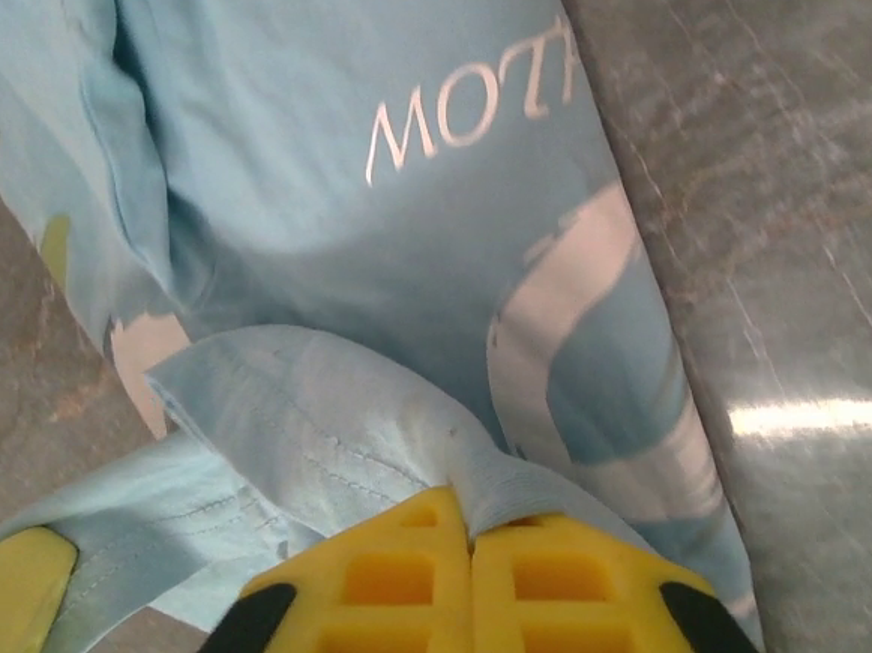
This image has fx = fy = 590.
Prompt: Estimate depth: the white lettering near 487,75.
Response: approx. 12.2 cm

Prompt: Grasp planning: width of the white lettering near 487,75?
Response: approx. 1.3 cm

